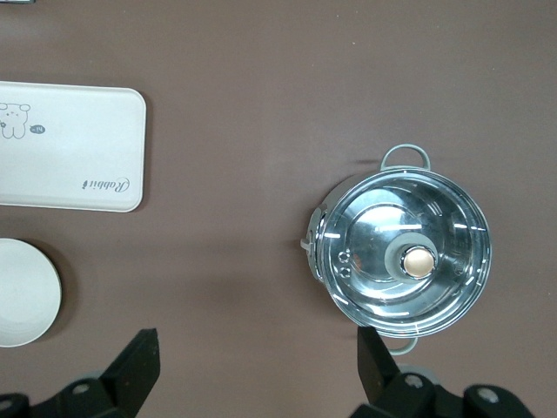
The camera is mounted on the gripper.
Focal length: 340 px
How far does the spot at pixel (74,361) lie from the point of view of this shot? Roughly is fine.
629 mm
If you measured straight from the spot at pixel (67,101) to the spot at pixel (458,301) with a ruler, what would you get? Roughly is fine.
727 mm
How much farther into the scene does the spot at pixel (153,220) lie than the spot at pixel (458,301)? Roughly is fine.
126 mm
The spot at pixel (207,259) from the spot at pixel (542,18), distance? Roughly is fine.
718 mm
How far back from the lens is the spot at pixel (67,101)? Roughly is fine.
597 mm
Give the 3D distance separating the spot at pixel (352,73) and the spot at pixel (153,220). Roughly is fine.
442 mm
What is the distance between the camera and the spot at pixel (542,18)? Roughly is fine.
575 mm
